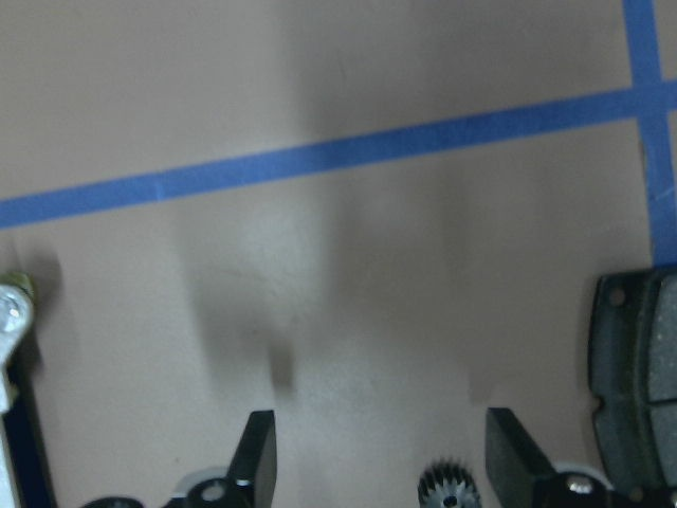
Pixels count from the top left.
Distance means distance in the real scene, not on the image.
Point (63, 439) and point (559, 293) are 7.5 in apart.
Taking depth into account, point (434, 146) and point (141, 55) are 4.2 in apart.
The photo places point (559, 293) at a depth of 6.9 in.
